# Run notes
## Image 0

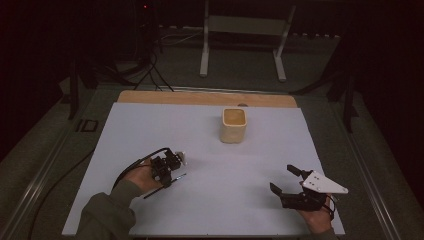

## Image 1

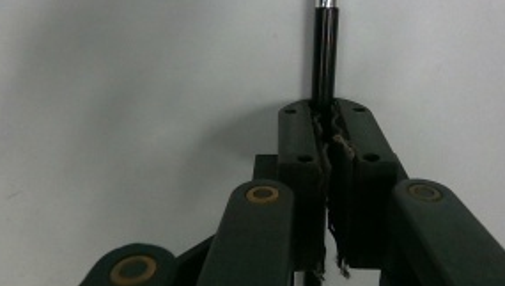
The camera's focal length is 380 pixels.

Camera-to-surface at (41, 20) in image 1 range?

Around 97mm

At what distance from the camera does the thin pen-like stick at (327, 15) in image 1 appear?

Around 93mm

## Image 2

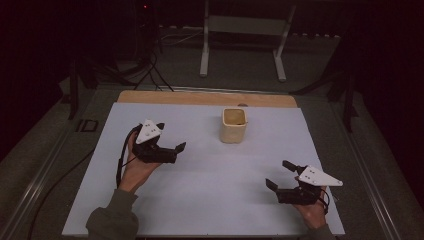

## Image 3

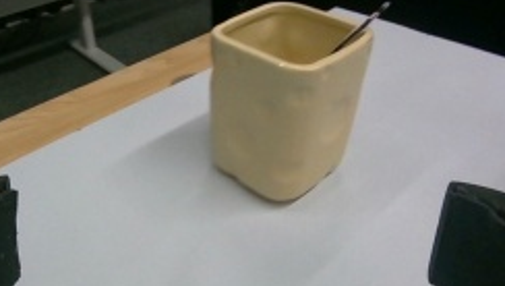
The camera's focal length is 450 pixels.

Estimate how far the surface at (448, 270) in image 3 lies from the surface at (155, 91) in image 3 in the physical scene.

Around 425mm

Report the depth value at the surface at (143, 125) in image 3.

Around 399mm

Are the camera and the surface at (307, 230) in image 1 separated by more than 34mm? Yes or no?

Yes

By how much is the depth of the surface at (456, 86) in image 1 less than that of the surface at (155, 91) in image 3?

386mm

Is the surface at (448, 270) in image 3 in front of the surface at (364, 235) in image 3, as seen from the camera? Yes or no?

Yes

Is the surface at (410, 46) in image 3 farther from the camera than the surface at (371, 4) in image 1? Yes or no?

Yes

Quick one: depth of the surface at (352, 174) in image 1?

Around 74mm

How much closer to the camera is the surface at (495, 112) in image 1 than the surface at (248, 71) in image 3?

179mm

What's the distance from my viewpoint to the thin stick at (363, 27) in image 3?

Around 303mm

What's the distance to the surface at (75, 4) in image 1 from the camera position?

Around 96mm

